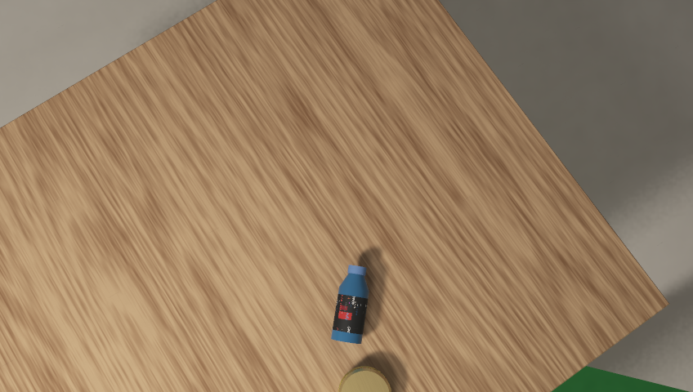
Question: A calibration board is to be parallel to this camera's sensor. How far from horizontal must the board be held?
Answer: Approximately 11 deg.

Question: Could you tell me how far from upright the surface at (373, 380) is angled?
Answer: Approximately 90 deg.

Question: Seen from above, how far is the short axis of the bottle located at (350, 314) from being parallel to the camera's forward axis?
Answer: Approximately 81 deg.

